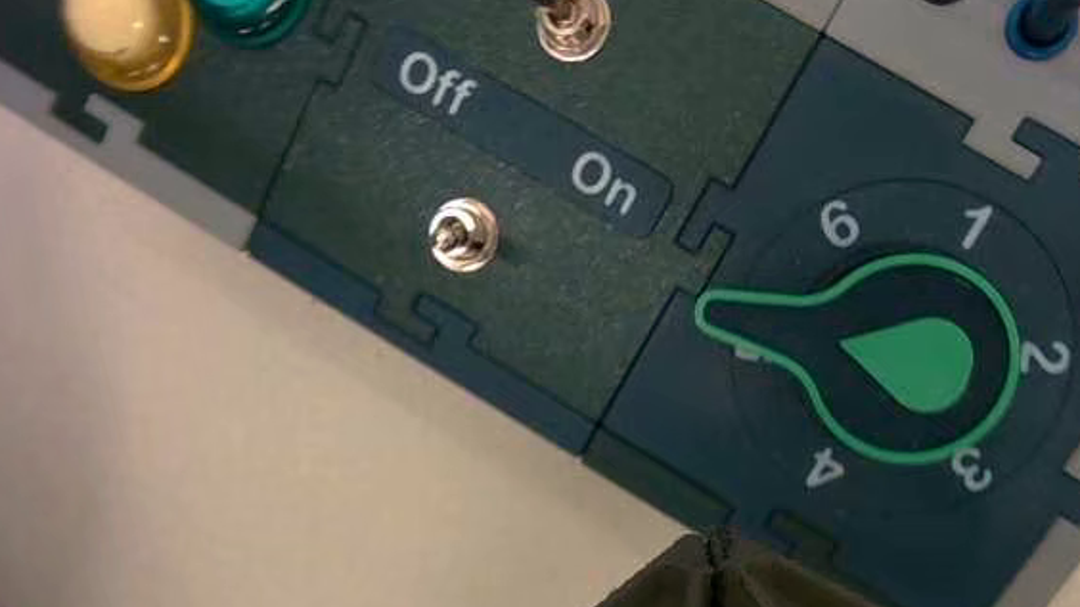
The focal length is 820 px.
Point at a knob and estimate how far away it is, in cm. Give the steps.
Location: (904, 360)
Edges: (847, 274), (882, 463)
Apparent size = √((882 - 847)² + (463 - 274)²) = 192 px
Actual size ≈ 3.9 cm
Depth = focal length · actual size / apparent size = 820 · 3.9 / 192 = 16.7 cm
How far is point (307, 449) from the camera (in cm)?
30.6
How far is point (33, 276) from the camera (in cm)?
31.4
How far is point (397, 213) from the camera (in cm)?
19.5
